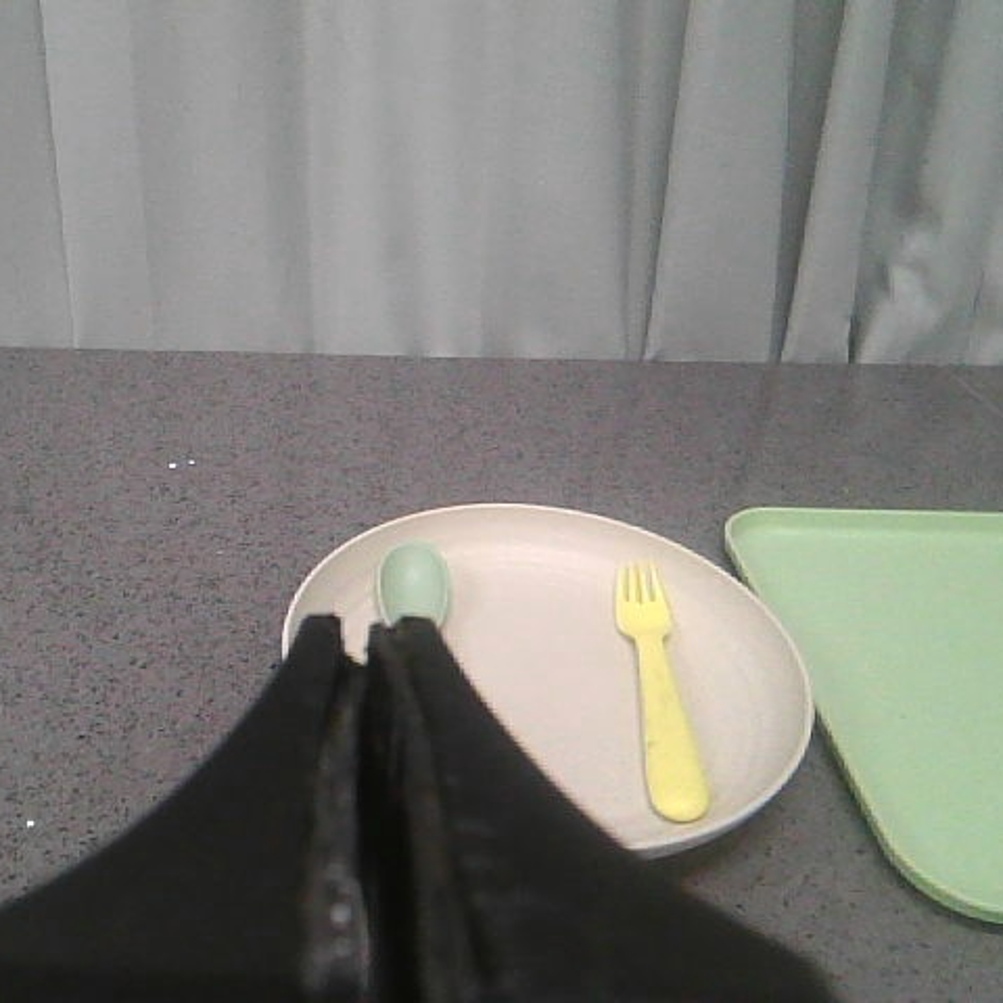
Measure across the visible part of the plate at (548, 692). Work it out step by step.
Actual size ≈ 22.5 cm
Edges: (360, 533), (793, 773)
Apparent size = sqrt((793 - 360)^2 + (773 - 533)^2) = 495 px
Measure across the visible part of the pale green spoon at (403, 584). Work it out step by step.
Actual size ≈ 3.5 cm
Edges: (377, 584), (448, 584)
Apparent size = 448 - 377 = 71 px
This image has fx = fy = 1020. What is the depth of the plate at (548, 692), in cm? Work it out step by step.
Depth = focal length * actual size / apparent size = 1020 * 22.5 / 495 = 46.4 cm
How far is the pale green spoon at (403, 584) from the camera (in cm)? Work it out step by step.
Depth = focal length * actual size / apparent size = 1020 * 3.5 / 71 = 50.3 cm
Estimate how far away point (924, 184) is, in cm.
75.2
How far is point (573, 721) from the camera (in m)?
0.45
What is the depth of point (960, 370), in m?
0.80
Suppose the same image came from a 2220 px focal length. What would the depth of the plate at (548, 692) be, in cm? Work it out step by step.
Depth = focal length * actual size / apparent size = 2220 * 22.5 / 495 = 100.9 cm
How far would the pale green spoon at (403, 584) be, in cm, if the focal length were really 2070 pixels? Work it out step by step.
Depth = focal length * actual size / apparent size = 2070 * 3.5 / 71 = 102.0 cm
